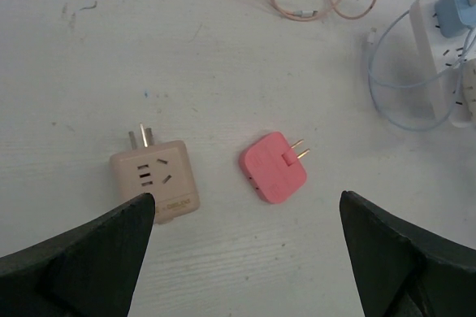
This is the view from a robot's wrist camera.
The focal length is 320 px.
one word, left or right: which side of the beige plug at (156,169) is the pink plug at (271,165) on in the picture? right
Suppose the gripper extends 1.7 inches forward. Do the fingertips end up short of the point level with the beige plug at (156,169)? Yes or no? yes
